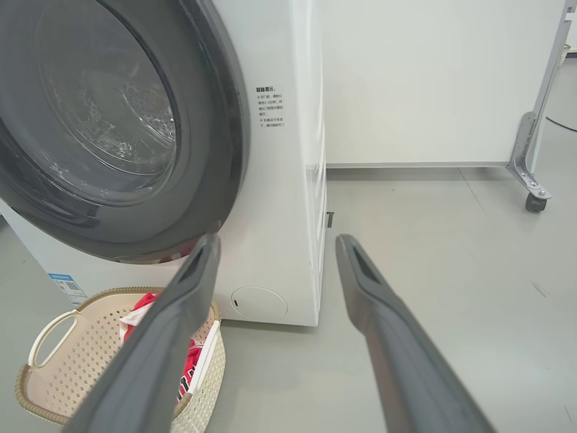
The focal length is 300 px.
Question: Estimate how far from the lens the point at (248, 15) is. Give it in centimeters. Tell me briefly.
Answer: The range from the camera to the point at (248, 15) is 29.7cm.

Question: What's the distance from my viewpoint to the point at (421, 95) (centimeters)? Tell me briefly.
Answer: The point at (421, 95) has a depth from the camera of 87.7cm.

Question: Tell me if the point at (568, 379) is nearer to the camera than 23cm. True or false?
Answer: False

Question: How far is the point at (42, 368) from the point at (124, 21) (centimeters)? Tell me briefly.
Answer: distance from the point at (42, 368) to the point at (124, 21) is roughly 50.1cm

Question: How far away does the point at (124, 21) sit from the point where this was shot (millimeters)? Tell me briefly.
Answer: From the lens, the point at (124, 21) is about 286mm away.

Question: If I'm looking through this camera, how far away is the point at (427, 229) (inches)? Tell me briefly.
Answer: The point at (427, 229) sits 33.2in from the camera.

